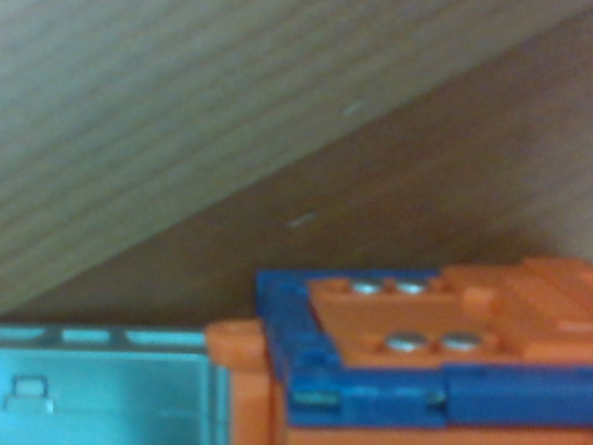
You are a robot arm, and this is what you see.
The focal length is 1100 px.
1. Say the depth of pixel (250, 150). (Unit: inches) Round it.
~7 in
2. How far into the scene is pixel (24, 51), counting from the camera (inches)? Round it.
~6 in
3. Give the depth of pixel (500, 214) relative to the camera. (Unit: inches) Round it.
~7 in
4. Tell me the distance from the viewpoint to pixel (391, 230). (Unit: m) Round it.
~0.17 m
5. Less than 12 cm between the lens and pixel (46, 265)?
Nope
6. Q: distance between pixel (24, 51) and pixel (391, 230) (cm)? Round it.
~6 cm
